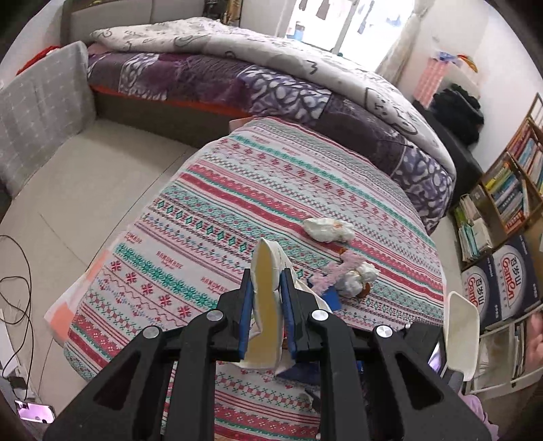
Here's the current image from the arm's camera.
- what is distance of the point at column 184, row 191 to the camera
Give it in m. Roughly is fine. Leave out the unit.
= 0.32
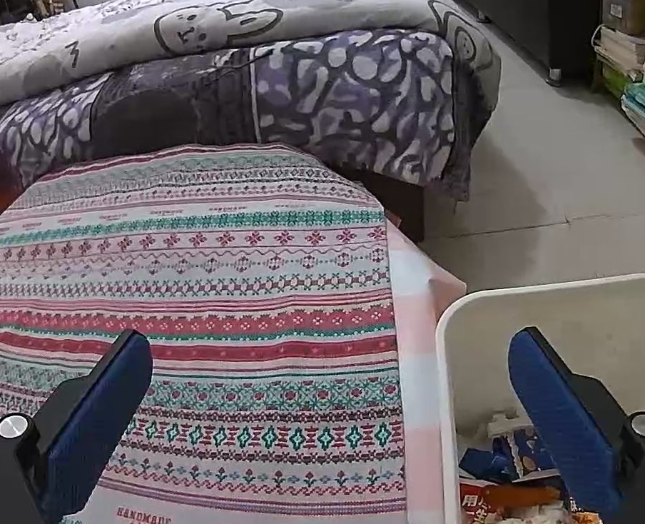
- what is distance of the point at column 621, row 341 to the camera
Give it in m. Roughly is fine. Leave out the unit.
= 0.33
